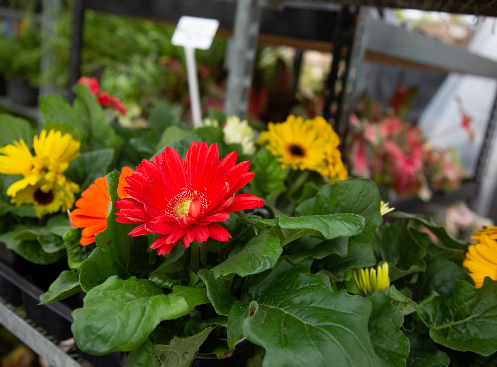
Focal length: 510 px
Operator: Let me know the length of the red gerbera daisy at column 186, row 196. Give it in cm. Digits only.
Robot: 9.8
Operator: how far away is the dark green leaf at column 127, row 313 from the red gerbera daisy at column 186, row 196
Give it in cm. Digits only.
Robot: 8.9
